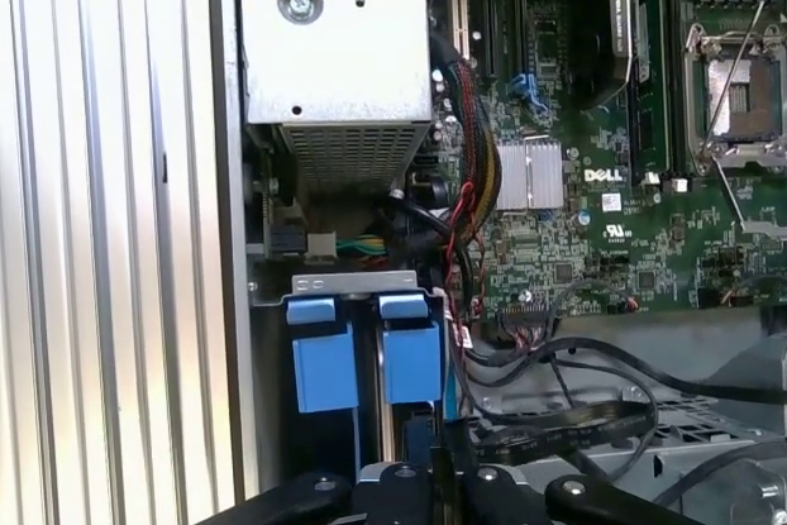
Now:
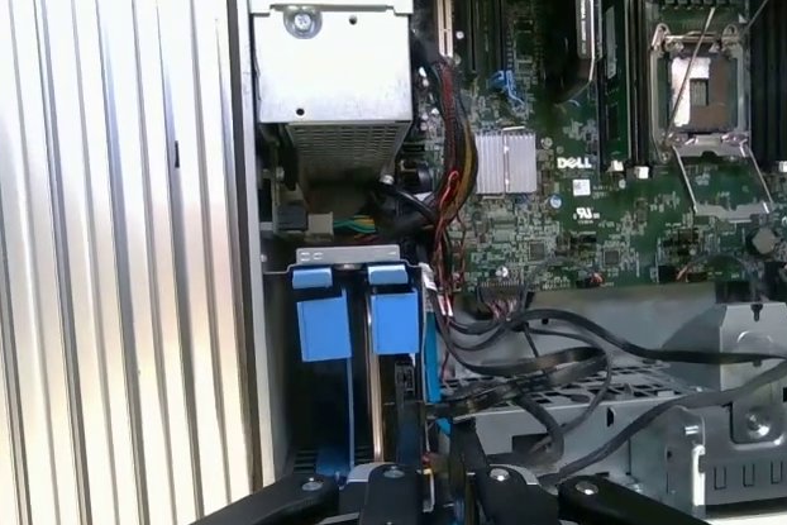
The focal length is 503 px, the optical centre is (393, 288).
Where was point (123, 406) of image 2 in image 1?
[101, 449]
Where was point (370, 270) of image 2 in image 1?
[381, 301]
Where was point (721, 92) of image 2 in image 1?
[764, 98]
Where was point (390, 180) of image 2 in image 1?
[400, 194]
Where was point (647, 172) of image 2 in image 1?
[685, 185]
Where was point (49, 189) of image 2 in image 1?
[22, 206]
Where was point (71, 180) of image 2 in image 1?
[47, 196]
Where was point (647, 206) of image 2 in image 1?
[684, 223]
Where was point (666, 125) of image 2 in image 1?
[704, 134]
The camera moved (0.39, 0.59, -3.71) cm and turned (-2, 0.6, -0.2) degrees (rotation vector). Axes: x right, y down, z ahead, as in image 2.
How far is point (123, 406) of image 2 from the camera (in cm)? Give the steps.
In image 1: (101, 449)
Lens distortion: small
Corrected for the turn = (101, 449) rotated by (2, -0.6, 0.2) degrees = (96, 430)
Shift in x = 96 - 123 = -27 px
Pixels from centre = 96 - 393 = -297 px
Depth = (focal length * move right - pixels from centre * move ahead) / shift = (503 * 0.39 - (-297) * (-3.71)) / (-27) = (196.17 - 1101.87) / (-27) = -905.7 / (-27) = 33.5 cm
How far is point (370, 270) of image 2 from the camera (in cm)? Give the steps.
In image 1: (381, 301)
Lens distortion: small
Corrected for the turn = (381, 301) rotated by (2, -0.6, 0.2) degrees = (376, 283)
Shift in y = 283 - 270 = 13 px
Pixels from centre = 283 - 288 = -5 px
Depth = (focal length * move down - pixels from centre * move ahead) / shift = (503 * 0.59 - (-5) * (-3.71)) / 13 = (296.77 - 18.55) / 13 = 278.22 / 13 = 21.4 cm
